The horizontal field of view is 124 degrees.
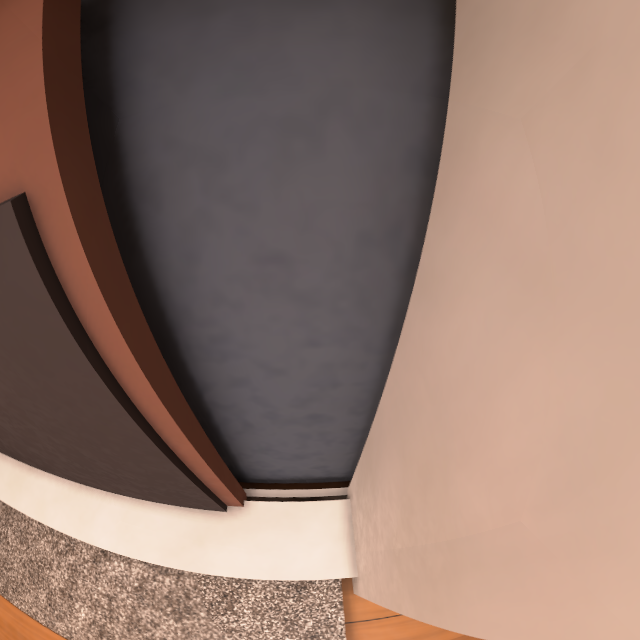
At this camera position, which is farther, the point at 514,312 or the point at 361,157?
the point at 361,157

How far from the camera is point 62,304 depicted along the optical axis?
21.3 cm

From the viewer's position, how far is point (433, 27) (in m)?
0.173

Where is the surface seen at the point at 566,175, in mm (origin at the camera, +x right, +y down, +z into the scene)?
(115, -67, 93)

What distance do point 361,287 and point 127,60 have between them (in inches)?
15.59

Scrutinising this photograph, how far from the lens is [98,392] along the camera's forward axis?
29.3cm

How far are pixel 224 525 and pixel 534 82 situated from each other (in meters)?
0.996

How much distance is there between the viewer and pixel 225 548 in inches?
24.45

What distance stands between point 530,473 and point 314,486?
927mm

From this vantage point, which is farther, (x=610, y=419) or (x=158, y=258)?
(x=158, y=258)

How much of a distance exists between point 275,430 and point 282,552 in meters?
0.381

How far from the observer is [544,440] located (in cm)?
11.4

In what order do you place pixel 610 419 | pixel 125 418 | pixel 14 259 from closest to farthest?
pixel 610 419 → pixel 14 259 → pixel 125 418

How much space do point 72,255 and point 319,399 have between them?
47.0cm

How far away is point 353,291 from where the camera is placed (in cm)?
38.9

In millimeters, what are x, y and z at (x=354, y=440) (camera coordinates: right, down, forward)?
(85, 298, 690)

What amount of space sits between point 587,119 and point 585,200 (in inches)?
1.50

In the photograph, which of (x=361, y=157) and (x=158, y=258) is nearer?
(x=361, y=157)

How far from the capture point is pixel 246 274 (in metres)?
0.362

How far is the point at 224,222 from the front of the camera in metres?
0.313

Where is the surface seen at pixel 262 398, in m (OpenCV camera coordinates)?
(-0.109, 0.149, 0.544)

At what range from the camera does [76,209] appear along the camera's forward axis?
17.5 cm

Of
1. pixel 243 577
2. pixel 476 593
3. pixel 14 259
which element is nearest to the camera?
pixel 476 593
